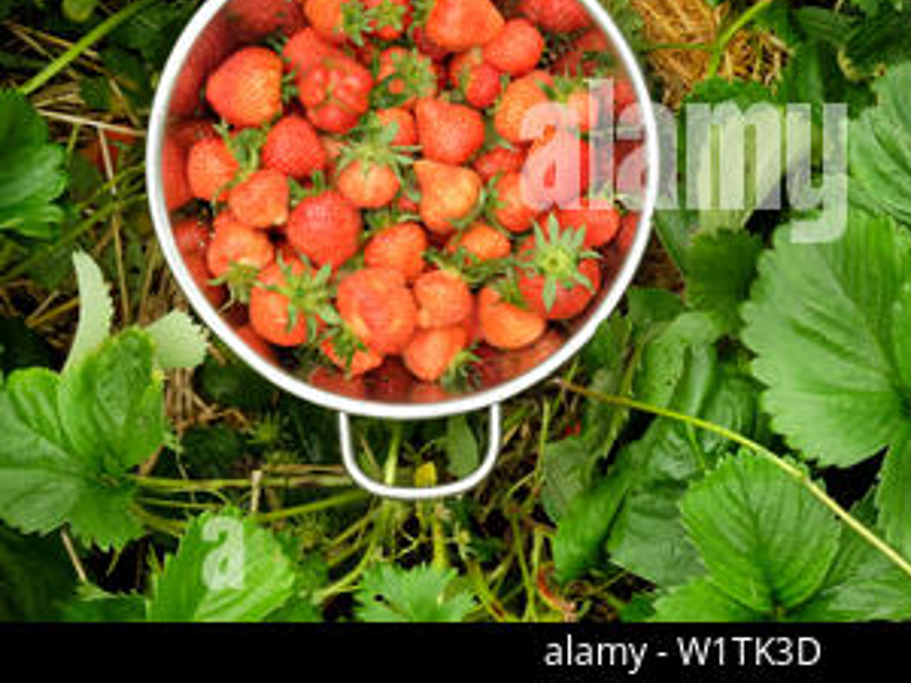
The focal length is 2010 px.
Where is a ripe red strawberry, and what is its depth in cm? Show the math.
Location: (371, 165)
Endpoints: (365, 207), (375, 116)
Size in pixels = sqrt((375 - 365)**2 + (207 - 116)**2) = 92 px
Actual size ~ 4.3 cm
Distance = focal length * actual size / size in pixels = 2010 * 4.3 / 92 = 93.9 cm
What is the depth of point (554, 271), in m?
0.923
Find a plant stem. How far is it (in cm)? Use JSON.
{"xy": [797, 478], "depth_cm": 85.6}
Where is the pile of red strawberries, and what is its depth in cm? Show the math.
Location: (402, 171)
Endpoints: (171, 207), (620, 147)
Size in pixels = sqrt((620 - 171)**2 + (207 - 147)**2) = 453 px
Actual size ~ 21.3 cm
Distance = focal length * actual size / size in pixels = 2010 * 21.3 / 453 = 94.5 cm
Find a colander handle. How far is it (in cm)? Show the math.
Location: (417, 493)
Endpoints: (344, 465), (496, 459)
Size in pixels = sqrt((496 - 344)**2 + (465 - 459)**2) = 152 px
Actual size ~ 6.8 cm
Distance = focal length * actual size / size in pixels = 2010 * 6.8 / 152 = 89.9 cm
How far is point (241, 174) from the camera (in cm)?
93.5
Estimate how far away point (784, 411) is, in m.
0.834
